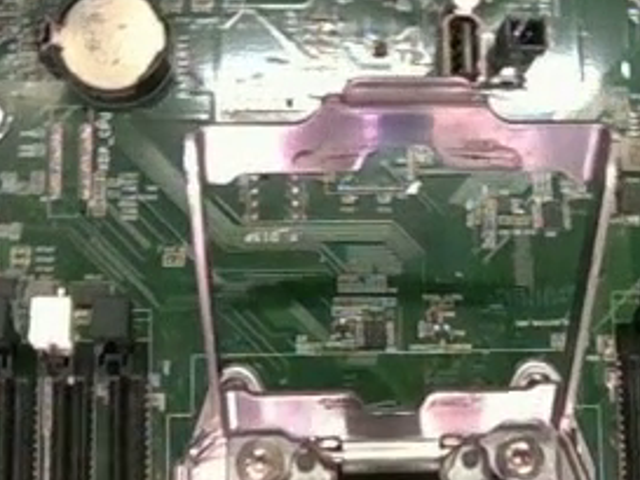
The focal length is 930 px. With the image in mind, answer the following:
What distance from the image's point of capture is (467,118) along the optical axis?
0.424 feet

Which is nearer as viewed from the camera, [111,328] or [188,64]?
[111,328]

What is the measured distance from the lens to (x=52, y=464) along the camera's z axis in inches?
6.57

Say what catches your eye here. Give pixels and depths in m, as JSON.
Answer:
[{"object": "coin battery", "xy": [104, 38], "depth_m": 0.176}, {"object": "cpu cover", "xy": [404, 134], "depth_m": 0.132}]

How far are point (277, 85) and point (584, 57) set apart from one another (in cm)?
6.1

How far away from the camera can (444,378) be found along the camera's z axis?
0.564 feet

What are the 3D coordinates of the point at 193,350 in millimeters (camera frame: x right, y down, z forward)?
(-23, 20, 173)

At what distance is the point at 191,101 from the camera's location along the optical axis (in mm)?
181

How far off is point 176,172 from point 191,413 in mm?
45

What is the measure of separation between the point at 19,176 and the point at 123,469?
0.191ft

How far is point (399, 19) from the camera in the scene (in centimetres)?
18.3

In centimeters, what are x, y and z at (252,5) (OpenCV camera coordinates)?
(-1.3, -4.6, 18.4)

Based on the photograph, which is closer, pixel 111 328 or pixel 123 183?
pixel 111 328

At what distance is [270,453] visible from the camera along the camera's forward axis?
0.164 meters

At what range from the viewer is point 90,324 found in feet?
0.545

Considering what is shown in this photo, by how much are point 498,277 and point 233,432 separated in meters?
0.057

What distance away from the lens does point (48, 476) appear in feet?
0.550
